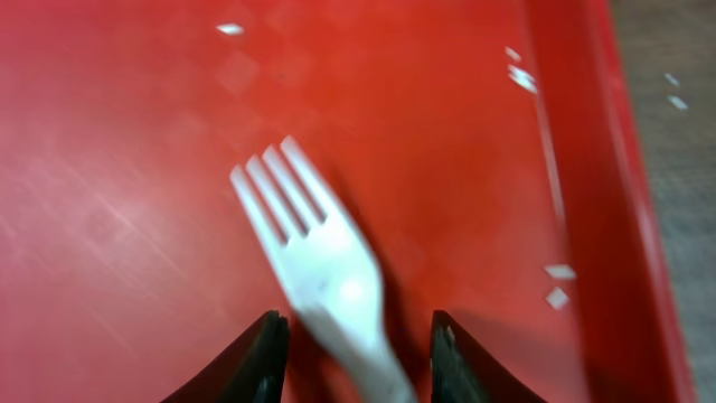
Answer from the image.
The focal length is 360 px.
### Give an estimate of the distance between the point at column 452, row 255 and the white plastic fork located at column 326, row 269.
roughly 3.6 centimetres

### Looking at this photo, what's the depth of the white plastic fork located at column 326, row 269?
About 9.5 centimetres from the camera.

### does the camera sit more than 4 centimetres from the point at column 452, row 255
Yes

### How far does the camera sit from the point at column 134, row 78?
I'd estimate 11.7 centimetres.

### Between the point at column 583, row 314 and the point at column 116, row 64, which is at greater depth?
The more distant is the point at column 116, row 64.

### How far does the camera sit from the point at column 552, row 26?
10.8 centimetres or so.

### Compute the depth of the point at column 402, row 255 in camera coordinates.
Close to 10.4 centimetres.

### Estimate the true distance between the point at column 116, row 64 and the point at column 402, row 255.
About 11.1 centimetres.

